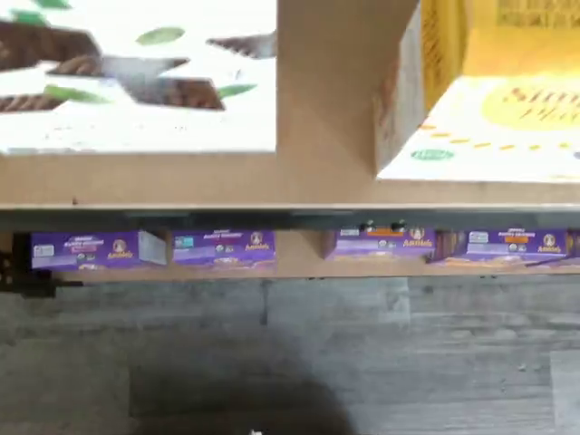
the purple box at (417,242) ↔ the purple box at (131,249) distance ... 39 centimeters
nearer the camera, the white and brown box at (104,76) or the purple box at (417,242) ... The white and brown box
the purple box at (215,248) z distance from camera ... 74 centimeters
